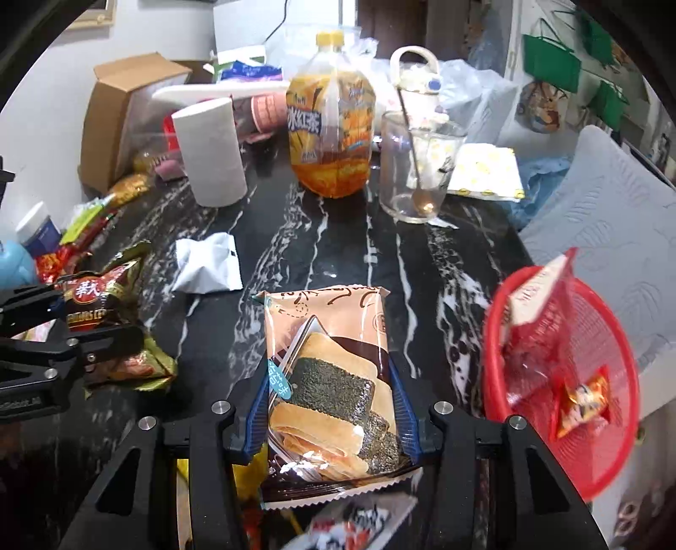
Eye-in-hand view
When you look at this photo, can you tell me which of the two, the spot at 251,152 or the spot at 405,70, is positioned farther away from the camera that took it? Answer: The spot at 251,152
When you look at this photo, can you tell me which of the two, the spot at 249,177 or the spot at 363,380, is positioned farther away from the camera that took it? Answer: The spot at 249,177
When you look at this photo, can you tell me which of the two, the spot at 360,453 or the spot at 402,354, is positioned farther away from the camera that took it? Answer: The spot at 402,354
the depth at the spot at 205,170? Answer: 10.0 inches
